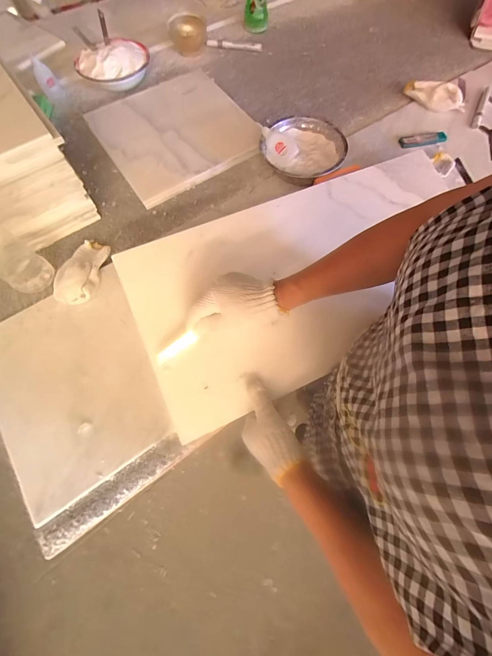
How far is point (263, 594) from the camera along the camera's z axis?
1.001m

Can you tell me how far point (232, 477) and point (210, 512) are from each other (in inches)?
5.12

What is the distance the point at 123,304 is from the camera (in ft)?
1.588

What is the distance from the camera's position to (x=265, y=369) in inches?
17.11

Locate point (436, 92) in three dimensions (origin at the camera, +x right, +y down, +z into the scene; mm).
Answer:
(416, -516, 580)

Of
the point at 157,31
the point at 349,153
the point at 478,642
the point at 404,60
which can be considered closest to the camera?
the point at 478,642

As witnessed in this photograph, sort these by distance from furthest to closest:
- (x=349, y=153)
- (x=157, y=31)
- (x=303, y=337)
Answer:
1. (x=157, y=31)
2. (x=349, y=153)
3. (x=303, y=337)

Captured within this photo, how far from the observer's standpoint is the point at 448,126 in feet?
1.927

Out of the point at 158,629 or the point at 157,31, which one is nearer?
the point at 157,31

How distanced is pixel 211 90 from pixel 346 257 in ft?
1.951

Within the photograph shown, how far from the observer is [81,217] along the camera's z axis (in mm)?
541

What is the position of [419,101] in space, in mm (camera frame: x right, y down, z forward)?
(396, -518, 609)

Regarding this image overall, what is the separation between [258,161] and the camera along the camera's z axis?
58.3 cm

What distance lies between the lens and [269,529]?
41.62 inches

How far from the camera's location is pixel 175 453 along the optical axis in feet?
1.407

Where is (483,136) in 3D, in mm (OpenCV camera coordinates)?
(517, -419, 579)

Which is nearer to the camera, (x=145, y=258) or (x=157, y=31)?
(x=145, y=258)

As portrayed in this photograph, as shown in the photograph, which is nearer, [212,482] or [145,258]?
[145,258]

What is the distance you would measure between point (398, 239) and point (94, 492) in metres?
0.498

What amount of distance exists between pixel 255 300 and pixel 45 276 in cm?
39.4

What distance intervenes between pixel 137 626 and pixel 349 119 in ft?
5.044

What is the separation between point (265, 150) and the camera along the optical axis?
0.537m

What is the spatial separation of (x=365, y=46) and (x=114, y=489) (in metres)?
1.121
